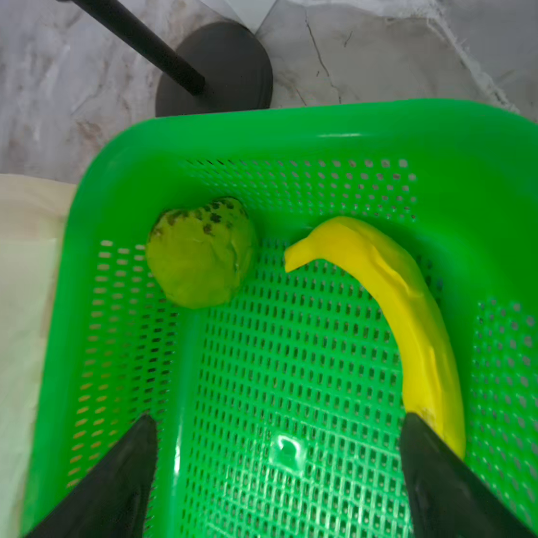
Question: Would a gripper moving from the banana at <344, 240> to the green fruit at <200, 252> need to go rightward in the frame?
Answer: No

Question: Drawing a vertical line through the green fruit at <200, 252>, how many of the banana at <344, 240> and the green fruit at <200, 252> lie strictly to its left in the picture: none or one?
Answer: None

